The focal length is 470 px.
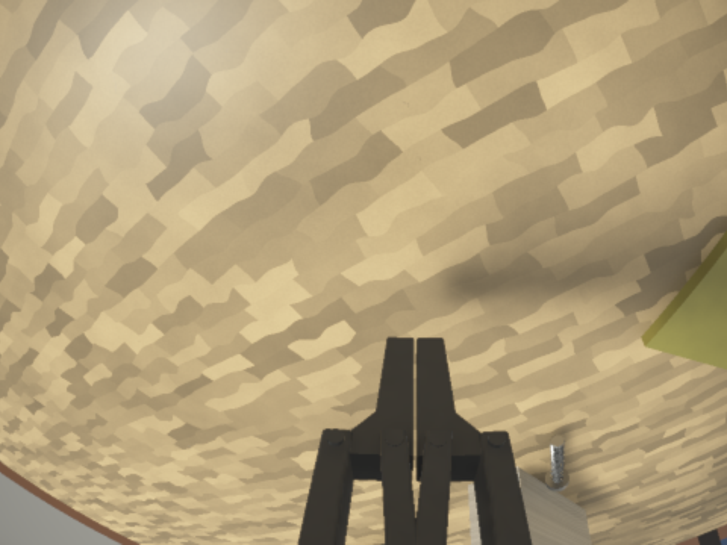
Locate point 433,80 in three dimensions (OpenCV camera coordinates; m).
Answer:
(0.019, -0.054, 0.124)

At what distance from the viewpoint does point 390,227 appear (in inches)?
6.17

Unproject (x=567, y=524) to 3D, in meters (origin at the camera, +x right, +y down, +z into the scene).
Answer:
(0.135, 0.172, 0.263)

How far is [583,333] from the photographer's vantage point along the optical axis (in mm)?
180

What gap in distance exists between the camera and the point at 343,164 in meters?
0.14

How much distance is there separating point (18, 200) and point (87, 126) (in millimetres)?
59

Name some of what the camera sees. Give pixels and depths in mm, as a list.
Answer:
- bolt (556, 457): 226 mm
- block (544, 515): 246 mm

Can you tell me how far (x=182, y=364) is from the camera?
0.22 meters

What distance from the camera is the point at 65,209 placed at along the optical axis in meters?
0.16

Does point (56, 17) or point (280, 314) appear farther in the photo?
point (280, 314)

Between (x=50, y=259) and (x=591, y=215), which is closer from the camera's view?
(x=591, y=215)

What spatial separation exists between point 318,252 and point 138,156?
7.3 cm

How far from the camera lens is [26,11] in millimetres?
113

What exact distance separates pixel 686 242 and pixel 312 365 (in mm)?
165

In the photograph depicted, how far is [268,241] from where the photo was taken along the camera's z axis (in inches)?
6.49

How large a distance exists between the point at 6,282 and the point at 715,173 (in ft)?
1.05

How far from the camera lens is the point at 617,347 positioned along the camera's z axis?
18.4cm
